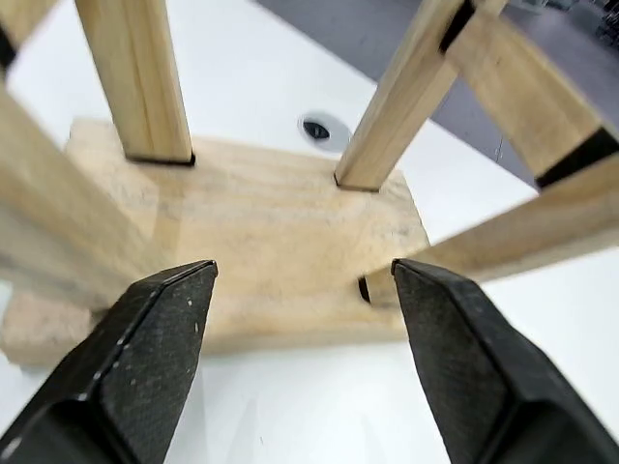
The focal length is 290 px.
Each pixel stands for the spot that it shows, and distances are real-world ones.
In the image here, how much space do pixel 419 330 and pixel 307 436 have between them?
112mm

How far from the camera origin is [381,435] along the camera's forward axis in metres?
0.17

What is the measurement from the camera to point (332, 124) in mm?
309

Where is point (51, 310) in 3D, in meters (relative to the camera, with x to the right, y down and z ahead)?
(-0.111, 0.027, 0.128)

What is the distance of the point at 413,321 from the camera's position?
0.09 meters

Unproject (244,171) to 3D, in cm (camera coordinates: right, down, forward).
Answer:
(-4.4, -5.5, 20.6)

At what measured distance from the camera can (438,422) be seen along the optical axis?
7.3 centimetres

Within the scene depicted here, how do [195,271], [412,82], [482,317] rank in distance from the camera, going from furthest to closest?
[412,82] > [195,271] > [482,317]

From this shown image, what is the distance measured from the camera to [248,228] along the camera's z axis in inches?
7.18

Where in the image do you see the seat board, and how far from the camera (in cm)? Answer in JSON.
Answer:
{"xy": [261, 221], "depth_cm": 18.8}

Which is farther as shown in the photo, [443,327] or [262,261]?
[262,261]

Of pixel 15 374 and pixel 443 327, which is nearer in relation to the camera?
pixel 443 327

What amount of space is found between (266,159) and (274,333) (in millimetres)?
130

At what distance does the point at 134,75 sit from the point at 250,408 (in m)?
0.18

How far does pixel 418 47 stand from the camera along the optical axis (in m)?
0.15

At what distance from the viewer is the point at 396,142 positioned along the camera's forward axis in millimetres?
199

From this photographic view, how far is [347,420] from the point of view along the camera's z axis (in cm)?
16.7

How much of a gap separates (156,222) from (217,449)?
0.12 m
